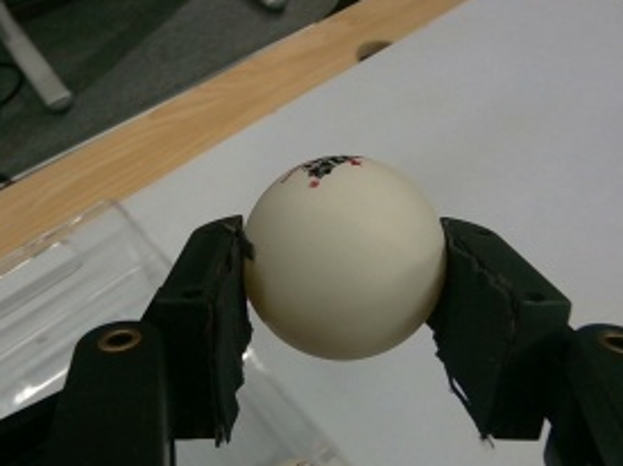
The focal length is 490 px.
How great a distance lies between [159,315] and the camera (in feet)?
0.24

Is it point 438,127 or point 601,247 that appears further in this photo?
point 438,127

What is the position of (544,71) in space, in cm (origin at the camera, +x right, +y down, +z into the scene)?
(22.2, -15.5, 47.9)

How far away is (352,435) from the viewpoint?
0.959 ft

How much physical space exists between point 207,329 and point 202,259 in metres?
0.02

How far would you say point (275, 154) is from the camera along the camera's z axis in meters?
0.41

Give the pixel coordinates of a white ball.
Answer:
(343,268)

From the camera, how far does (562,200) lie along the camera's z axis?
393 mm

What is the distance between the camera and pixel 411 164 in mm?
411

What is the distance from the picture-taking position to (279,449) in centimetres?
28.7

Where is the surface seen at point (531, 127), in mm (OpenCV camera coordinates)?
(191, -92, 437)

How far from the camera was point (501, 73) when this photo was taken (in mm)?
476

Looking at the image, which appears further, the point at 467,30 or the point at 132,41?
the point at 132,41

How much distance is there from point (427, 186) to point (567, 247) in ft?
0.37

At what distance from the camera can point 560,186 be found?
0.40 meters

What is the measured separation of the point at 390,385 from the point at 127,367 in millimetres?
268

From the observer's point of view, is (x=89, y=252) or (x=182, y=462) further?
(x=89, y=252)

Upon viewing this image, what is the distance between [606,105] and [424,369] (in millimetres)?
313
